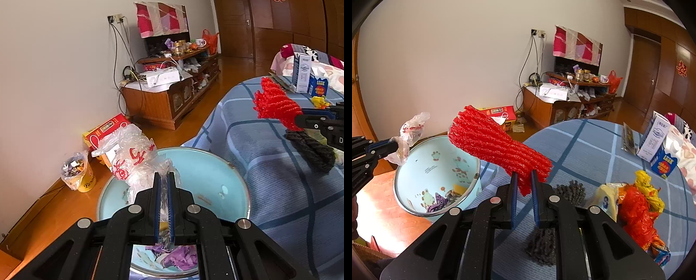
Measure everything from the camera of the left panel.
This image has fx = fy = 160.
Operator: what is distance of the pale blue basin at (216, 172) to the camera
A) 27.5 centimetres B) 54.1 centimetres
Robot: A
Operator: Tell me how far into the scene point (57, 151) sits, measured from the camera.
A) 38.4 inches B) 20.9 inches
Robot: A
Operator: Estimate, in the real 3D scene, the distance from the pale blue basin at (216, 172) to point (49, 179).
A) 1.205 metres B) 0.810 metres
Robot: A
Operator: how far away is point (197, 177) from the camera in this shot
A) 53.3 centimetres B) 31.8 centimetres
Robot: B
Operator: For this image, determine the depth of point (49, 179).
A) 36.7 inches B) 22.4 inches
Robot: A
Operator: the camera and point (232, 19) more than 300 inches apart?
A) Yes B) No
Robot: B
